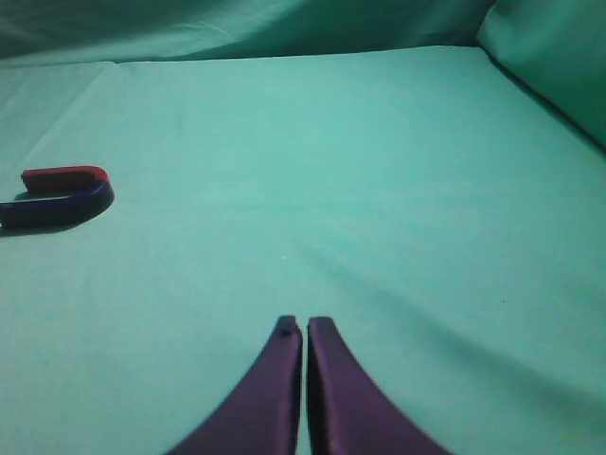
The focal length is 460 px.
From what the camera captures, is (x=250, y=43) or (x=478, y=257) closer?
(x=478, y=257)

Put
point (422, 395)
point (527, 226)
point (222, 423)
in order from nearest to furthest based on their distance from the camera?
point (222, 423), point (422, 395), point (527, 226)

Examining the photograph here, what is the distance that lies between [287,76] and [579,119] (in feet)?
1.09

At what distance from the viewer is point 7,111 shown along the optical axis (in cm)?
54.0

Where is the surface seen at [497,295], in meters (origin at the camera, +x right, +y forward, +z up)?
(0.123, 0.299, -0.054)

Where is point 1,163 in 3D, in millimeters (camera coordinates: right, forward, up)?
(-290, 448, 45)

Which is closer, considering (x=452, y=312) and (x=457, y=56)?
(x=452, y=312)

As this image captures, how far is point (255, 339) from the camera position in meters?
0.27

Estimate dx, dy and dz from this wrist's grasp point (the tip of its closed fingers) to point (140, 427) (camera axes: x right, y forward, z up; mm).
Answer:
(-80, 111, -82)

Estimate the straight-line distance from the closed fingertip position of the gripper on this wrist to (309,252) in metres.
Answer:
0.21

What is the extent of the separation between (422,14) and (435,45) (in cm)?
4.8

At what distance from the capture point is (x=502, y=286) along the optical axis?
1.000 ft

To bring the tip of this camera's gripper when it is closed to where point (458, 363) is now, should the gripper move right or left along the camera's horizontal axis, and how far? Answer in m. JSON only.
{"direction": "right", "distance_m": 0.087}

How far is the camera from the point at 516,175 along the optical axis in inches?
15.79

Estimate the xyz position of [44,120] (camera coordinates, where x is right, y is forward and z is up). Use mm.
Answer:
(-288, 517, 99)

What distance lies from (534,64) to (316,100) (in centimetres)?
23.8

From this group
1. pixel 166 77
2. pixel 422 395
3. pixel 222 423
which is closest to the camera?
pixel 222 423

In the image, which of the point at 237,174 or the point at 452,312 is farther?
the point at 237,174

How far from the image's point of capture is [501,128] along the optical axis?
46.6cm

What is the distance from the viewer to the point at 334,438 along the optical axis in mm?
65

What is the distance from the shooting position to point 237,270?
319 millimetres

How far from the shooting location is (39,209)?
35.7 cm

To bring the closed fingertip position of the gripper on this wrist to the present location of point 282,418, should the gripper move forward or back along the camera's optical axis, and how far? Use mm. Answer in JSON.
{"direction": "back", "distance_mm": 51}

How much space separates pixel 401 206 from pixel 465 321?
4.61 inches

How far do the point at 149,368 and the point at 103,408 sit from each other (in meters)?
0.03

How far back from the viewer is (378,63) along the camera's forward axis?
614mm
